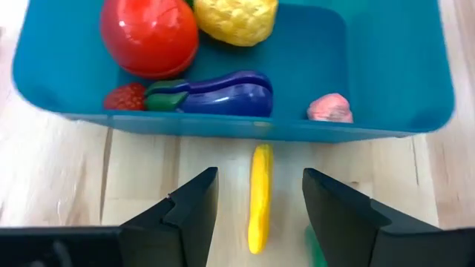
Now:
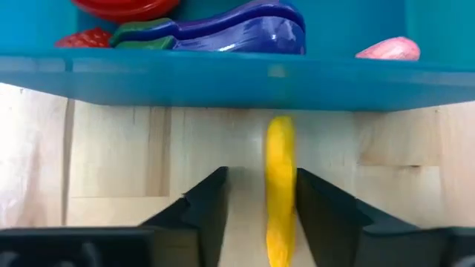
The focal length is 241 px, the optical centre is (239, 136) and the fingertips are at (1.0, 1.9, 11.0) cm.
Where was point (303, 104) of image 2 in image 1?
[275, 137]
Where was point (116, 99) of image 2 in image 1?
[143, 131]
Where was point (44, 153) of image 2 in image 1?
[89, 165]
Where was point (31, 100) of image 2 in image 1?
[82, 128]
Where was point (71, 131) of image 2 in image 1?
[109, 151]
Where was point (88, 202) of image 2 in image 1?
[119, 203]
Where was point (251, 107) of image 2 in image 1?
[242, 138]
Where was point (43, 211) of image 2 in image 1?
[86, 207]
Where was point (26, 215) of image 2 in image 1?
[74, 210]
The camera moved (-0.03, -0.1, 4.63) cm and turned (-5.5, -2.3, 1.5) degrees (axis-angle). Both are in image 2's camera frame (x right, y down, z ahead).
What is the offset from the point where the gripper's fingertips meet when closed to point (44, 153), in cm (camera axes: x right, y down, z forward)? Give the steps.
In image 1: (89, 165)
Lens distortion: small
Without the rotation = (89, 165) rotated by (5.5, 2.3, -1.5) degrees = (104, 145)
Shift in x = 104 - 44 = 60 px
Pixels from centre = 104 - 239 = -135 px
Depth = (focal length · move right - pixels from centre · move ahead) / shift = (241 · (-0.03) - (-135) · 4.63) / 60 = (-7.23 - (-625.05)) / 60 = 617.82 / 60 = 10.3 cm
Right of the camera = (x - centre x) · depth / focal length = (44 - 239) · 10.3 / 241 = -8.3 cm
Down from the camera = (y - centre y) · depth / focal length = (153 - 136) · 10.3 / 241 = 0.7 cm
From the fingertips = (right, down, depth) - fingertips = (-8.3, 0.7, 10.3) - (1.0, 1.9, 11.0) = (-9.3, -1.2, -0.7) cm
Between the fingers? no
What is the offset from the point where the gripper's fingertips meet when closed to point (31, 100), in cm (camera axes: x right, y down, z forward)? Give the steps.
In image 1: (82, 128)
Lens distortion: small
Without the rotation = (82, 128) rotated by (5.5, 2.3, -1.5) degrees = (94, 109)
Shift in x = 94 - 31 = 63 px
Pixels from centre = 94 - 239 = -145 px
Depth = (focal length · move right - pixels from centre · move ahead) / shift = (241 · (-0.03) - (-145) · 4.63) / 63 = (-7.23 - (-671.35)) / 63 = 664.12 / 63 = 10.5 cm
Right of the camera = (x - centre x) · depth / focal length = (31 - 239) · 10.5 / 241 = -9.1 cm
Down from the camera = (y - centre y) · depth / focal length = (100 - 136) · 10.5 / 241 = -1.6 cm
From the fingertips = (right, down, depth) - fingertips = (-9.1, -1.6, 10.5) - (1.0, 1.9, 11.0) = (-10.1, -3.5, -0.5) cm
Between the fingers? no
